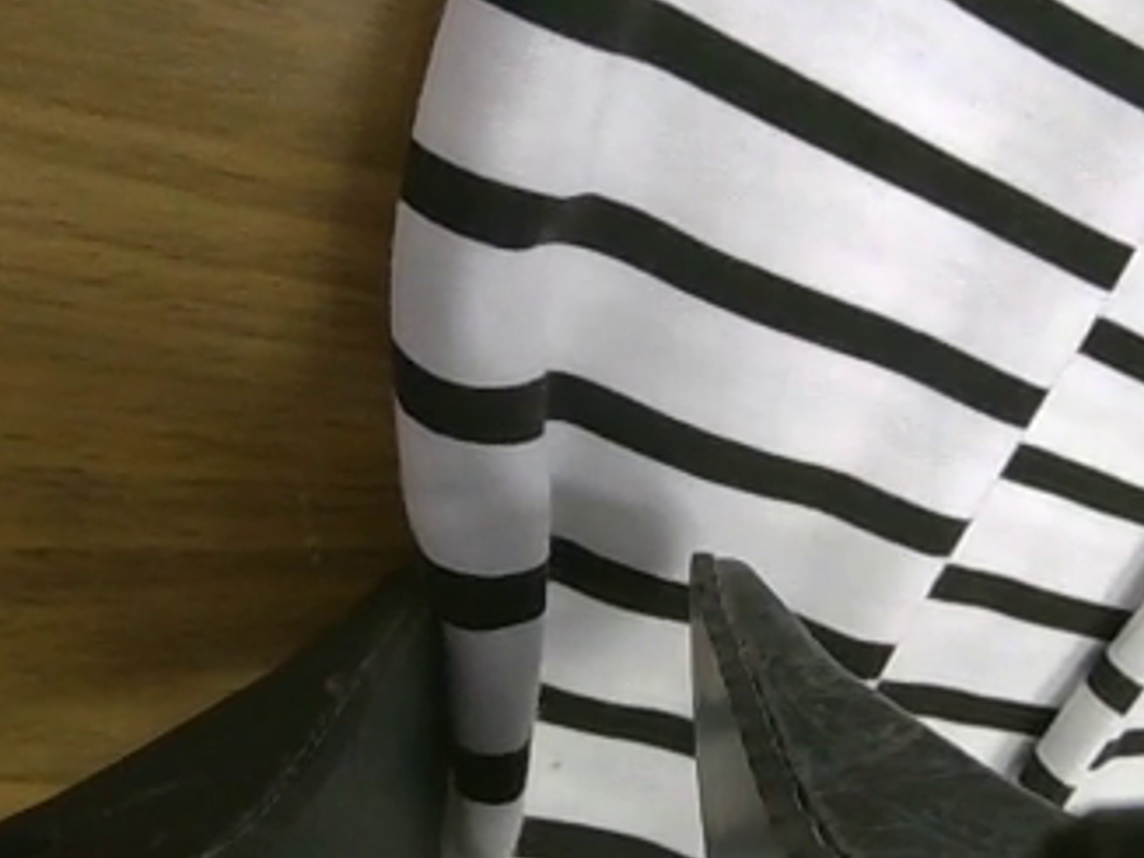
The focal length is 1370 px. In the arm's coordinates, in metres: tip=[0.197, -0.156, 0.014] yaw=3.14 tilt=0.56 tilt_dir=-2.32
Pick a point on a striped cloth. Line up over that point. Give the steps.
Striped cloth: pixel (1072, 169)
Going straight down, the gripper lands at: (562, 572)
Offset right in the picture ≈ 0.057 m
Offset up in the picture ≈ 0.041 m
Picture right, in the arm's axes = (cos(yaw), sin(yaw)) = (cos(3.14), sin(3.14)) = (-1.000, 0.002)
Picture up, in the arm's axes = (-sin(yaw), cos(yaw)) = (-0.002, -1.000)
Move = offset right × picture right + offset up × picture up = 0.057 × (-1.000, 0.002) + 0.041 × (-0.002, -1.000) = (-0.057, -0.041) m
Goal = tip + move = (0.197, -0.156) + (-0.057, -0.041) = (0.140, -0.197) m
Distance to move = √((-0.057)² + (-0.041)²) = 0.070 m
Lined up already (within 0.02 m)? 0.070 ≥ 0.02, so no
